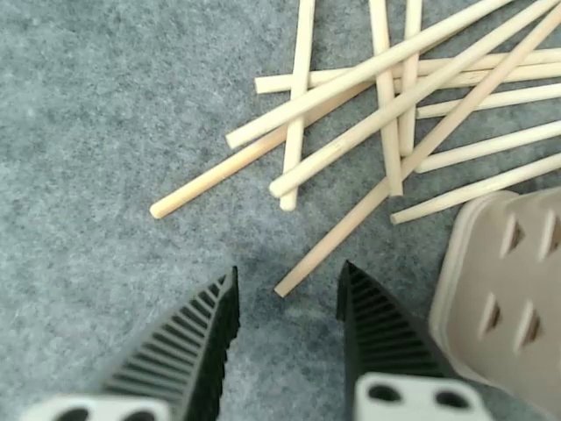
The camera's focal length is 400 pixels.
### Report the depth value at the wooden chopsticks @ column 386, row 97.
0.114 m

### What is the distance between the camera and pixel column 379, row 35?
0.118 m

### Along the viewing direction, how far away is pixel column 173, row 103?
0.122 m

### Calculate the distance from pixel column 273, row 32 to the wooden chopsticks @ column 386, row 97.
0.041 m

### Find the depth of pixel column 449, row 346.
0.116 m

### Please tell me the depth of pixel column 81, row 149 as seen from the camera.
0.119 m

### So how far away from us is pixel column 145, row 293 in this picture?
0.119 m

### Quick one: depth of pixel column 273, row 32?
0.125 m

